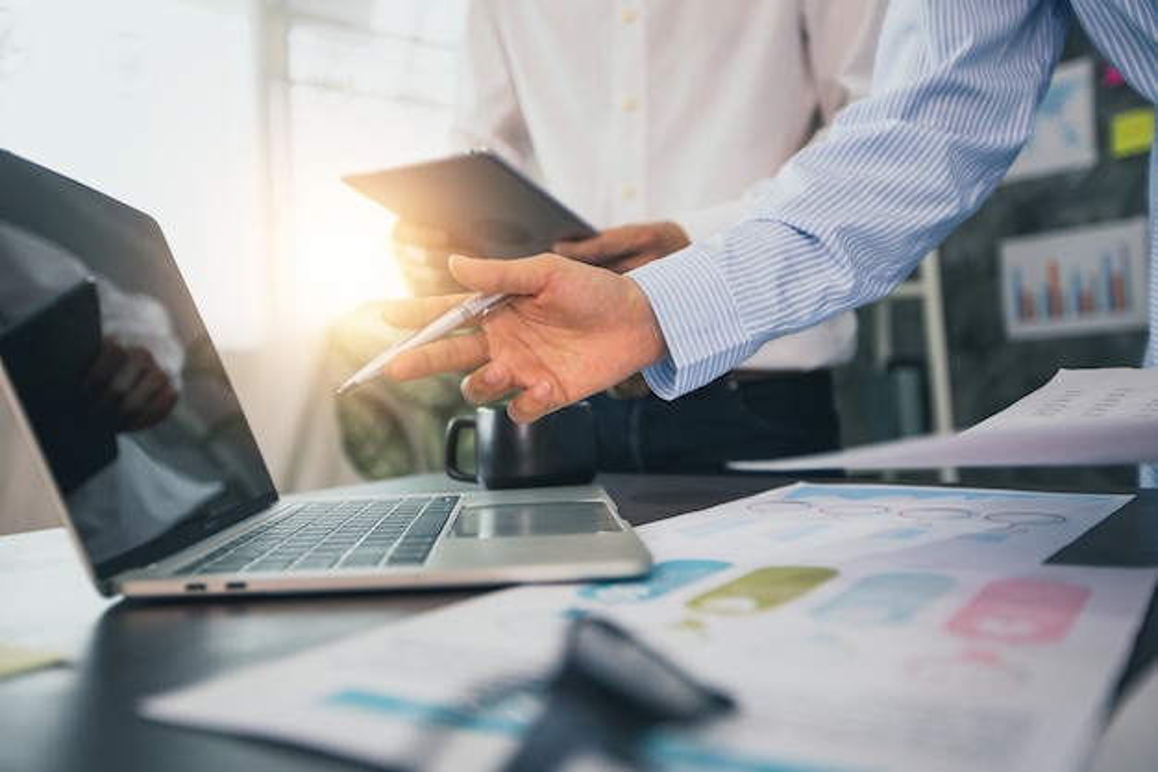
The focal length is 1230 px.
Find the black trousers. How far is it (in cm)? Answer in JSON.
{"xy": [718, 424], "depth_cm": 124.1}
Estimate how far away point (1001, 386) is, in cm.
225.1
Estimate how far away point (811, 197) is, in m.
0.86
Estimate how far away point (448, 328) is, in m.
0.78
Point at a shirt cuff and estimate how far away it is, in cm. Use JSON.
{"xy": [692, 323], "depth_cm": 83.0}
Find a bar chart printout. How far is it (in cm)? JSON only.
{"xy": [1075, 282], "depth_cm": 213.4}
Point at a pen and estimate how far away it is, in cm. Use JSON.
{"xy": [426, 336], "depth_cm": 78.0}
